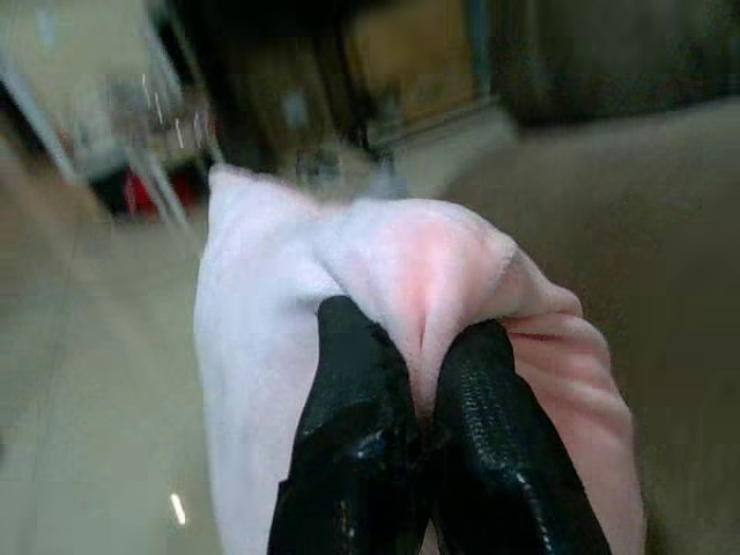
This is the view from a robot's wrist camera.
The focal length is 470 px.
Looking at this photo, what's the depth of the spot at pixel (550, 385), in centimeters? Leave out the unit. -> 10.4
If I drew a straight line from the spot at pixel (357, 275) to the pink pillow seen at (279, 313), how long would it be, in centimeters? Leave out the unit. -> 4.4
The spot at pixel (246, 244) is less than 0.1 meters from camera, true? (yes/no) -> no
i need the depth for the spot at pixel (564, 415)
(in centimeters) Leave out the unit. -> 10.3
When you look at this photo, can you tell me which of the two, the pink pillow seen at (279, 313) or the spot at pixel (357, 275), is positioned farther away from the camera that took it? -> pink pillow seen at (279, 313)
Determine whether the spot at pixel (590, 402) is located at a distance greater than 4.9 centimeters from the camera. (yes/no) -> yes
